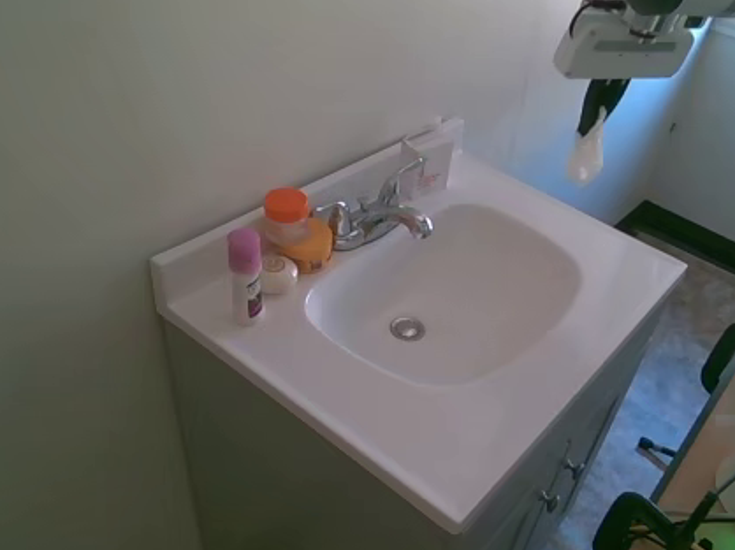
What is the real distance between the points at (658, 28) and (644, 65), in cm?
7.7
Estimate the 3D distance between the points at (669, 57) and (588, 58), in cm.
13.7
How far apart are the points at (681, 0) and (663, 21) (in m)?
0.140
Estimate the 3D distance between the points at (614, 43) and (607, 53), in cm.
1.5
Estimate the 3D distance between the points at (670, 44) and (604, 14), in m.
0.127
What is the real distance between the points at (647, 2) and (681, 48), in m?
0.241
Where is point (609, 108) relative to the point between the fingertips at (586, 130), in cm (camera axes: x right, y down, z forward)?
2.4, -2.2, -3.5
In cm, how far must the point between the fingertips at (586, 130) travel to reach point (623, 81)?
8.8
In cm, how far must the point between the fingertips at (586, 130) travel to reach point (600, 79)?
9.2
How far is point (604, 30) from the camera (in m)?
0.854
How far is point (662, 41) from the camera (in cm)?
91.2
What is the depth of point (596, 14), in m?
0.850
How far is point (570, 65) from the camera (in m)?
0.876
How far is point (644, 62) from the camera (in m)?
0.924
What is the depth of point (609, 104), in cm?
96.9
